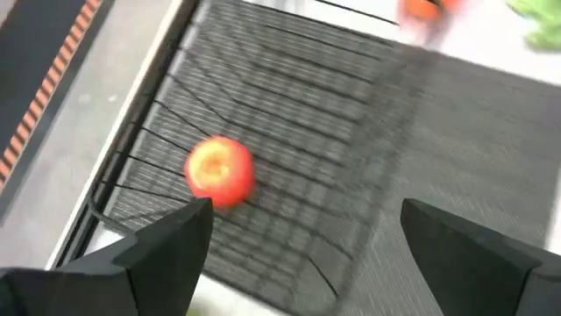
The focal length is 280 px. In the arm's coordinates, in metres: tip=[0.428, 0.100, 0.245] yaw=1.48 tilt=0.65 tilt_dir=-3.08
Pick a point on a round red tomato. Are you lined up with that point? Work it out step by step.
Round red tomato: pixel (219, 171)
Going straight down, the gripper lands at: (315, 234)
Gap right in the picture ≈ -0.092 m
Gap up in the picture ≈ 0.058 m
Picture right, in the arm's axes = (cos(yaw), sin(yaw)) = (cos(1.48), sin(1.48)) = (0.091, 0.996)
Picture up, in the arm's axes = (-sin(yaw), cos(yaw)) = (-0.996, 0.091)
Move = gap right × picture right + gap up × picture up = -0.092 × (0.091, 0.996) + 0.058 × (-0.996, 0.091) = (-0.066, -0.086) m
Target = tip + move = (0.428, 0.100) + (-0.066, -0.086) = (0.362, 0.014) m
Distance to move = √((-0.066)² + (-0.086)²) = 0.108 m
Lined up (within 0.02 m)? 0.108 ≥ 0.02, so no
